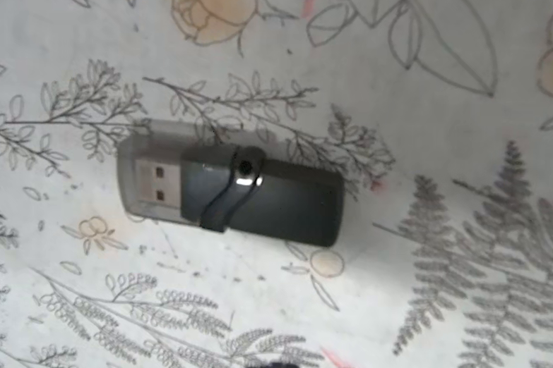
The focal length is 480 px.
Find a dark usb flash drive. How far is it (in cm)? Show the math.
Pixel: (212, 186)
Edge pixels: (118, 172), (342, 204)
Span in the image = sqrt((342 - 118)^2 + (204 - 172)^2) = 226 px
Actual span ≈ 5.3 cm
Depth = focal length * actual span / span in the image = 480 * 5.3 / 226 = 11.3 cm
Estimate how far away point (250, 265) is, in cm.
12.7
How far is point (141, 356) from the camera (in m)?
0.147
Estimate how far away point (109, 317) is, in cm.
14.4
